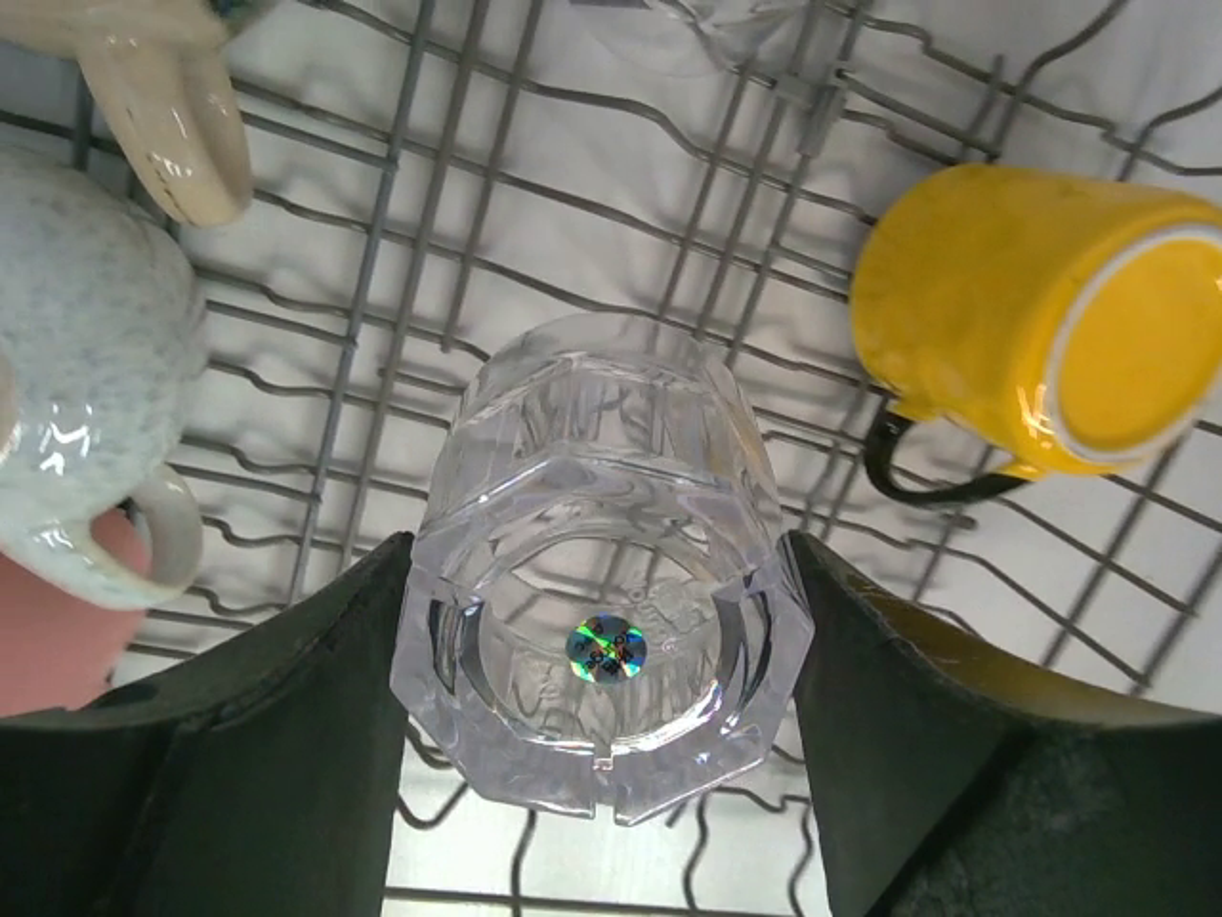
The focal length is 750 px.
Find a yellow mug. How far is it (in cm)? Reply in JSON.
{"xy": [1037, 310], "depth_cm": 19.8}
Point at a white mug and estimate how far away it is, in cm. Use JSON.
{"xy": [104, 354], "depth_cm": 16.3}
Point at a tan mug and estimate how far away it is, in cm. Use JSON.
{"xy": [149, 58], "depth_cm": 15.6}
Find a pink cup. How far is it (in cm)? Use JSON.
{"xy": [62, 644], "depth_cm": 21.1}
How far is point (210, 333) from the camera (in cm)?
24.3
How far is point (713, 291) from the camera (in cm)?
27.1
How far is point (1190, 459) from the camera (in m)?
0.351
